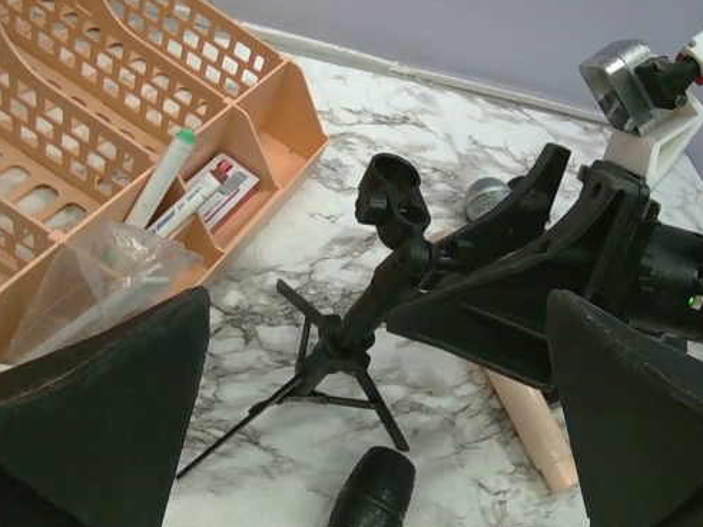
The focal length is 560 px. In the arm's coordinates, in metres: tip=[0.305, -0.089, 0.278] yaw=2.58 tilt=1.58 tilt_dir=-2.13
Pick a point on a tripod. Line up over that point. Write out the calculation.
Tripod: at (390, 202)
Going straight down, the gripper lands at: (196, 523)
Gap right in the picture ≈ 0.033 m
Gap up in the picture ≈ 0.106 m
Picture right, in the arm's axes = (cos(yaw), sin(yaw)) = (cos(2.58), sin(2.58)) = (-0.846, 0.533)
Picture up, in the arm's axes = (-sin(yaw), cos(yaw)) = (-0.533, -0.846)
Move = gap right × picture right + gap up × picture up = 0.033 × (-0.846, 0.533) + 0.106 × (-0.533, -0.846) = (-0.084, -0.072) m
New position = tip + move = (0.305, -0.089) + (-0.084, -0.072) = (0.221, -0.161) m
Length of the move = √((-0.084)² + (-0.072)²) = 0.111 m
Already lined up (within 0.02 m)? 0.111 ≥ 0.02, so no
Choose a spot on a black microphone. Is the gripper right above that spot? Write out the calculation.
Black microphone: at (367, 514)
Going straight down, the gripper lands at: (196, 523)
Gap right in the picture ≈ 0.091 m
Gap up in the picture ≈ 0.005 m
Picture right, in the arm's axes = (cos(yaw), sin(yaw)) = (cos(2.58), sin(2.58)) = (-0.846, 0.533)
Picture up, in the arm's axes = (-sin(yaw), cos(yaw)) = (-0.533, -0.846)
Move = gap right × picture right + gap up × picture up = 0.091 × (-0.846, 0.533) + 0.005 × (-0.533, -0.846) = (-0.080, 0.044) m
New position = tip + move = (0.305, -0.089) + (-0.080, 0.044) = (0.225, -0.045) m
Length of the move = √((-0.080)² + 0.044²) = 0.091 m
Lined up (within 0.02 m)? 0.091 ≥ 0.02, so no
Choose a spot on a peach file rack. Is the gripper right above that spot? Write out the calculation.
Peach file rack: at (78, 60)
Going straight down, the gripper lands at: (196, 523)
Gap right in the picture ≈ -0.173 m
Gap up in the picture ≈ 0.308 m
Picture right, in the arm's axes = (cos(yaw), sin(yaw)) = (cos(2.58), sin(2.58)) = (-0.846, 0.533)
Picture up, in the arm's axes = (-sin(yaw), cos(yaw)) = (-0.533, -0.846)
Move = gap right × picture right + gap up × picture up = -0.173 × (-0.846, 0.533) + 0.308 × (-0.533, -0.846) = (-0.018, -0.353) m
New position = tip + move = (0.305, -0.089) + (-0.018, -0.353) = (0.287, -0.442) m
Length of the move = √((-0.018)² + (-0.353)²) = 0.353 m
Lined up (within 0.02 m)? 0.353 ≥ 0.02, so no
